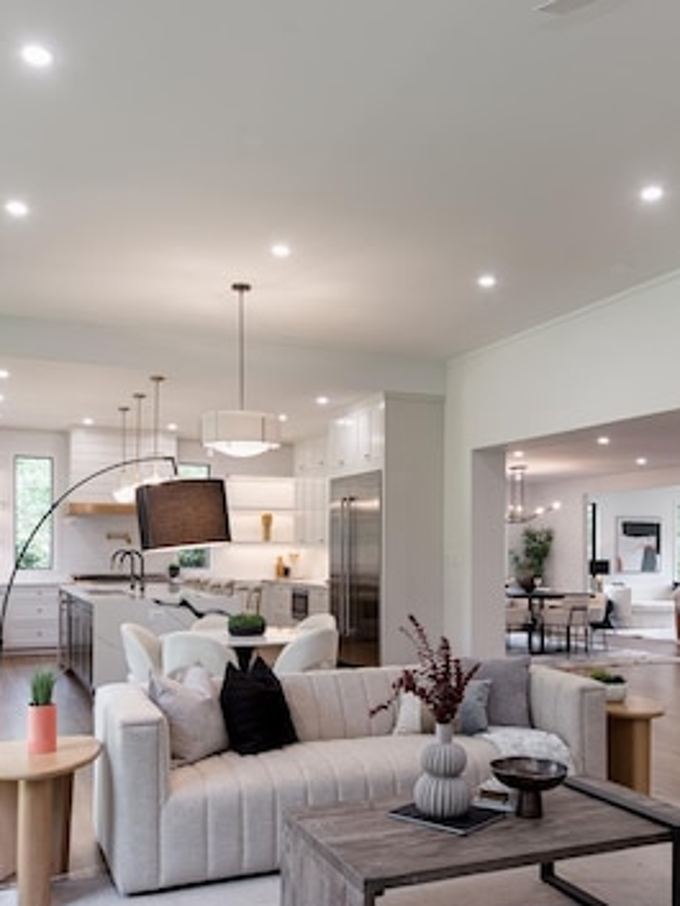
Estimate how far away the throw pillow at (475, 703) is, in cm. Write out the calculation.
Endpoints: (474, 679), (471, 735)
True span: about 27.6 cm
Span in the image = sqrt((474 - 471)^2 + (735 - 679)^2) = 56 px
Focal length: about 860 px
Depth = focal length * true span / span in the image = 860 * 27.6 / 56 = 423.9 cm
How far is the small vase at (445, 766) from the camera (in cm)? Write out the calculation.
Endpoints: (442, 723), (442, 820)
True span: about 31.9 cm
Span in the image = 820 - 723 = 97 px
Depth = focal length * true span / span in the image = 860 * 31.9 / 97 = 282.8 cm
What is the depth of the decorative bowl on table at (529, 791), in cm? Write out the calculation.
Endpoints: (491, 771), (568, 771)
True span: about 26.1 cm
Span in the image = 568 - 491 = 77 px
Depth = focal length * true span / span in the image = 860 * 26.1 / 77 = 291.5 cm
